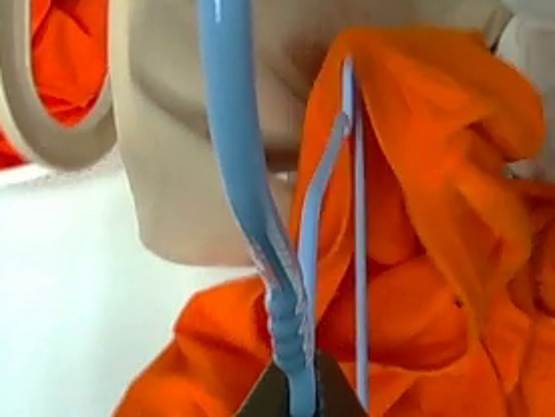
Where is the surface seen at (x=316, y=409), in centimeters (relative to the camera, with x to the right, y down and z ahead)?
(0.6, 2.9, 11.0)

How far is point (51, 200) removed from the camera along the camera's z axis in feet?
2.38

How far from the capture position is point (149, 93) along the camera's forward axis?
0.26 meters

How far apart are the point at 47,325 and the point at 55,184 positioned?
128 millimetres

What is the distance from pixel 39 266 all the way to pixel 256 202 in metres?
0.66

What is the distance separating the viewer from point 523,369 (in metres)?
0.51

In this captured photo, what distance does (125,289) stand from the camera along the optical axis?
67.3cm

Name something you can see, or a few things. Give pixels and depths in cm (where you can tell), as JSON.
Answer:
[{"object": "t-shirt", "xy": [447, 283]}, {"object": "hook", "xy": [230, 79], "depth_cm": 8.6}]

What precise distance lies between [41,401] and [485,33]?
0.47m

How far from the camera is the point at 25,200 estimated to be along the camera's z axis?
73.8 cm

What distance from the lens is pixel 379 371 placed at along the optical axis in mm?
388

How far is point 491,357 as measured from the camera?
50.5 cm

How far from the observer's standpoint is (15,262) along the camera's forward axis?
0.72 meters

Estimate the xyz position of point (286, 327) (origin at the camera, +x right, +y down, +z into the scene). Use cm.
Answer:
(0.1, 1.7, 11.2)

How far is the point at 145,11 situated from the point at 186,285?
0.42 meters
